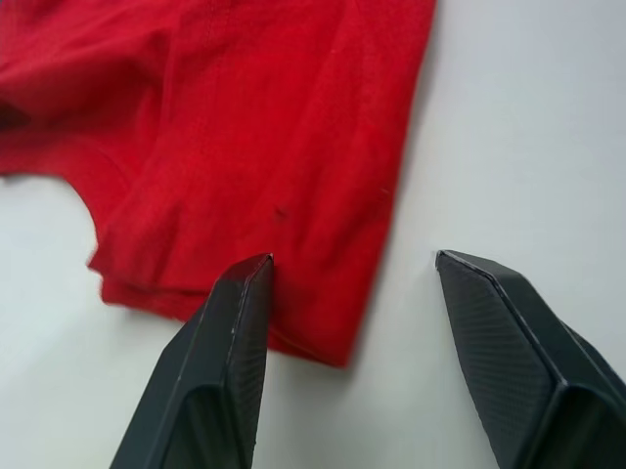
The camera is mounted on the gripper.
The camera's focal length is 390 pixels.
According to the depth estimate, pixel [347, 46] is 5 in from the camera.
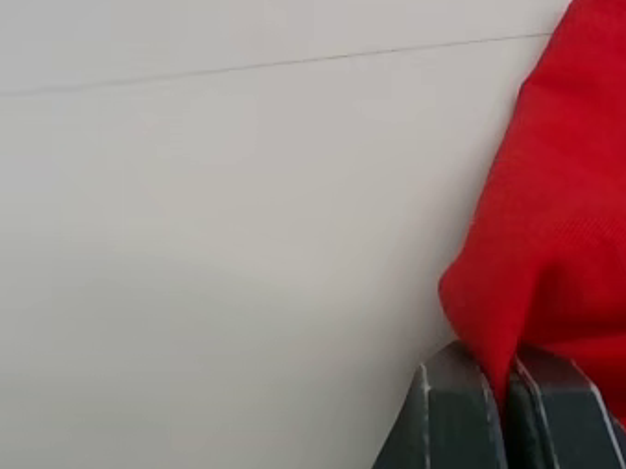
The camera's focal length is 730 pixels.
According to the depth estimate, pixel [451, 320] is 4 in from the camera.
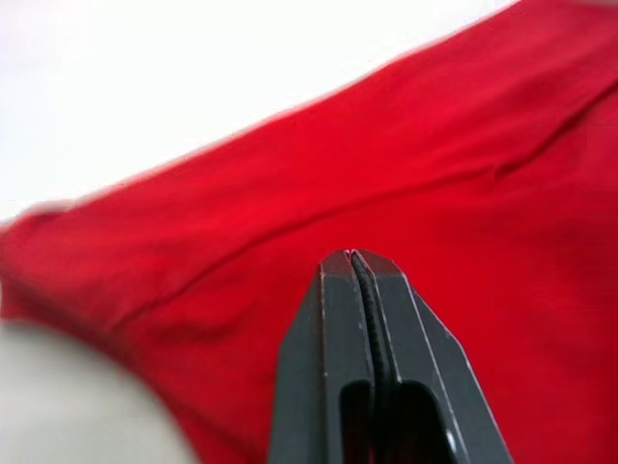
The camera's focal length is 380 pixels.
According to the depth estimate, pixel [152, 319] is 4 in from the camera.
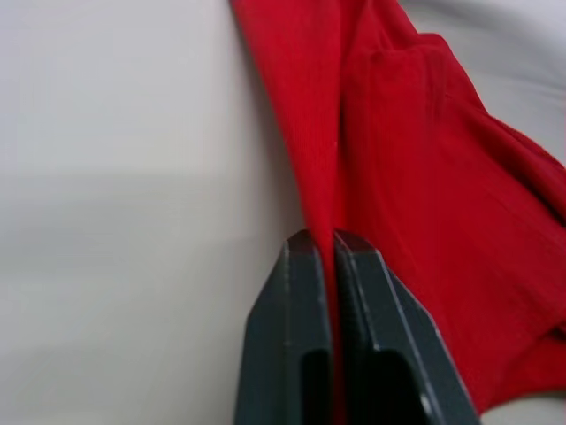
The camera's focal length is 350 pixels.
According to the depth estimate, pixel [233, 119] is 6 in from the camera.
